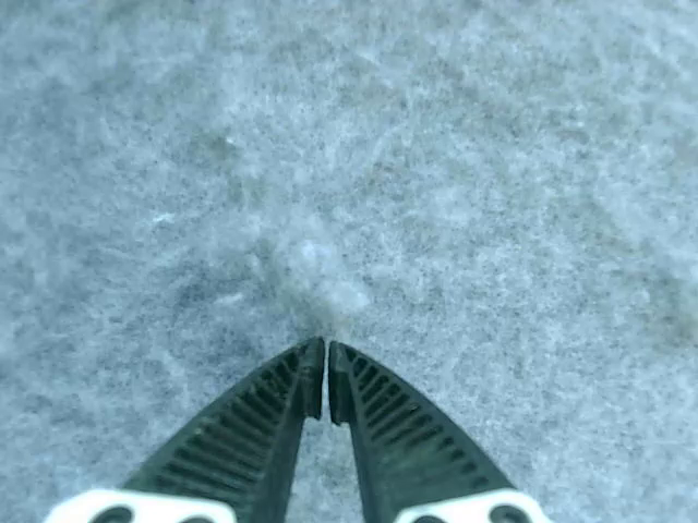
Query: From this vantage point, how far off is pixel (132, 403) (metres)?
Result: 0.130 m.
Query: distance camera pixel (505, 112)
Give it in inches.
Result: 5.7 in.
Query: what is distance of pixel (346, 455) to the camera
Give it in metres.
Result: 0.129 m.
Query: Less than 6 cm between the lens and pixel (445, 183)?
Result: No.
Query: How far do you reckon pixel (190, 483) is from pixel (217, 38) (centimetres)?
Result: 12.2 cm.
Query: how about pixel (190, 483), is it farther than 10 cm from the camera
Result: No.
